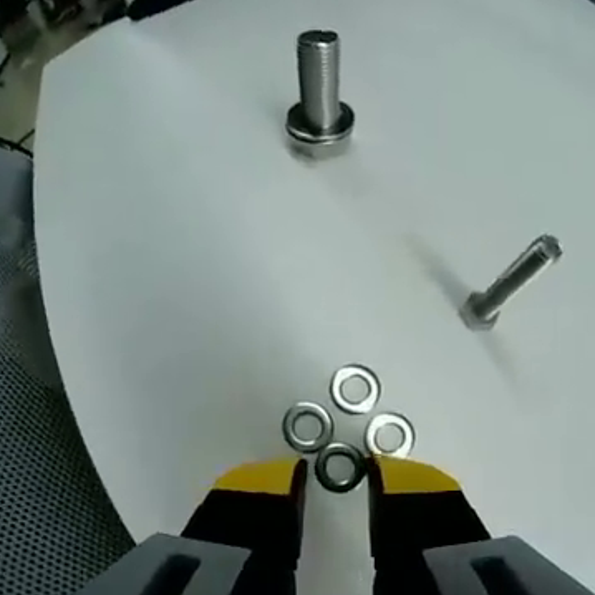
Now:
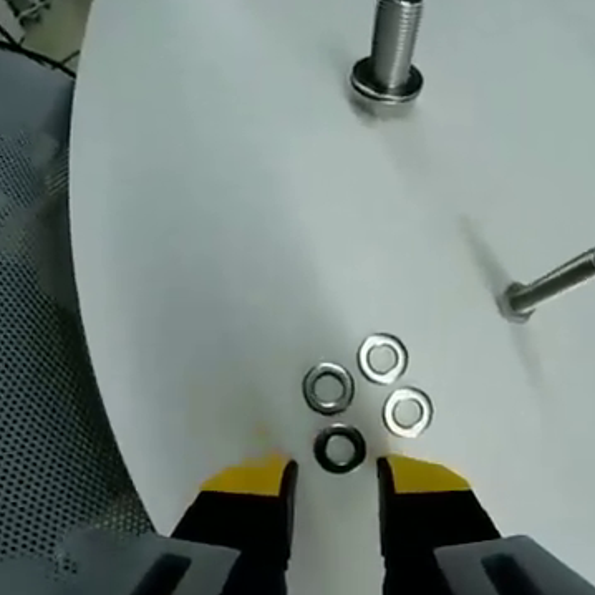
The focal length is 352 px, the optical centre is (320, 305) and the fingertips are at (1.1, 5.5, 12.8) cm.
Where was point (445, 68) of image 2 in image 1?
[375, 96]
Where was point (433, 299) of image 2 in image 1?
[395, 322]
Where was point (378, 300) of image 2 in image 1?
[343, 332]
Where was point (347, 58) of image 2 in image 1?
[280, 106]
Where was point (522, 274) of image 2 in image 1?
[480, 282]
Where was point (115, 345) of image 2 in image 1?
[102, 413]
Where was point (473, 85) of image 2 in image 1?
[404, 109]
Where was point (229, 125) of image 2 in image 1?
[179, 186]
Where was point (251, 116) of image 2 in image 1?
[198, 175]
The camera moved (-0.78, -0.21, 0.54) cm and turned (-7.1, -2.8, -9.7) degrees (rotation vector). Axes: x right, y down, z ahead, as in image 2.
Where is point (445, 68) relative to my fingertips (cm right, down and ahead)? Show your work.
In image 1: (375, 96)
Lens distortion: too large to triangulate
Estimated depth ≈ 17.1 cm
Right of the camera ≈ 7.7 cm
Down from the camera ≈ -14.6 cm
Offset = (right, down, depth) - fingertips = (7.7, -14.6, 17.1) - (1.1, 5.5, 12.8) = (6.6, -20.1, 4.3) cm
Between the fingers? no
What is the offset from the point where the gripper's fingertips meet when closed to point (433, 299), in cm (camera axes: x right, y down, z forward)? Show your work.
In image 1: (395, 322)
Lens distortion: too large to triangulate
Estimated depth ≈ 13.7 cm
Right of the camera ≈ 4.6 cm
Down from the camera ≈ -0.2 cm
Offset = (right, down, depth) - fingertips = (4.6, -0.2, 13.7) - (1.1, 5.5, 12.8) = (3.5, -5.7, 0.9) cm
Between the fingers? no
